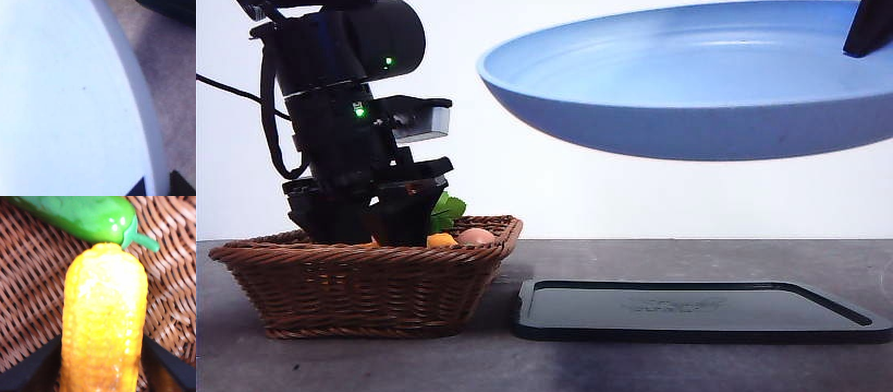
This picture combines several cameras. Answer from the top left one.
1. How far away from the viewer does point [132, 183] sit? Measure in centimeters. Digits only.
12.4
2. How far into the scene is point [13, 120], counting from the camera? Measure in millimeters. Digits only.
185
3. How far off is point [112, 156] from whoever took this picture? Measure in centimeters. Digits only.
13.2
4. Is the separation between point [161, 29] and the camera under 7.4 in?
No
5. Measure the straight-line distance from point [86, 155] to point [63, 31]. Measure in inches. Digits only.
2.0
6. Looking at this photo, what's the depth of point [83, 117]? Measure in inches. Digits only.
5.6
